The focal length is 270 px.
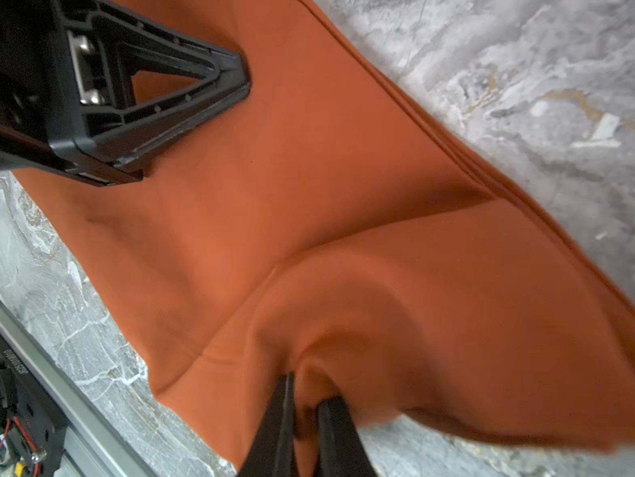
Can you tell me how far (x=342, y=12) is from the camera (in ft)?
0.41

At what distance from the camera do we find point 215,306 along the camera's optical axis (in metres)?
0.15

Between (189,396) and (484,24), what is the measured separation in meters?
0.23

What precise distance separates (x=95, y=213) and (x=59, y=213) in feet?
0.18

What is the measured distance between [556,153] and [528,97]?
0.071 ft

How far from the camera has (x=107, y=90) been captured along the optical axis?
0.11 metres

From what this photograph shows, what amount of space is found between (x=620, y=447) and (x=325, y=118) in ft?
0.50

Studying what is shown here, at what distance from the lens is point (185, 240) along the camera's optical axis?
0.520ft

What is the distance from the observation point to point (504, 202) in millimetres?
99

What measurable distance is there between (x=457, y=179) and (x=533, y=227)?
0.03 m

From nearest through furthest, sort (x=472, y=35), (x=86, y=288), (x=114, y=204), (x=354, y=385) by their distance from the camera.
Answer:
(x=354, y=385) < (x=472, y=35) < (x=114, y=204) < (x=86, y=288)

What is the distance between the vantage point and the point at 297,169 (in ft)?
0.42

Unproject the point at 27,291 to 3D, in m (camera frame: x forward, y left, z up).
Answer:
(0.270, 0.298, -0.051)

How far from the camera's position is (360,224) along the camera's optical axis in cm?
12.0

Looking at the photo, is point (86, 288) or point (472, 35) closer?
point (472, 35)

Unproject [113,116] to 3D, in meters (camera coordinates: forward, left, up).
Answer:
(0.111, 0.086, 0.048)

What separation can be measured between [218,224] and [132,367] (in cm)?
14.1

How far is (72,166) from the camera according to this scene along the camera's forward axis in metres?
0.12

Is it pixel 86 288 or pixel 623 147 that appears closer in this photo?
pixel 623 147

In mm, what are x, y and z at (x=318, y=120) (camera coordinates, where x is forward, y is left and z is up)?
(124, 0, 50)

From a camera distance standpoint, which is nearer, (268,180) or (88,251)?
(268,180)

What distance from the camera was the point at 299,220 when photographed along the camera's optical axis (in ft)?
0.42

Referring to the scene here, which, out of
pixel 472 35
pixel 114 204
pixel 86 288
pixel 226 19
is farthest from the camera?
pixel 86 288
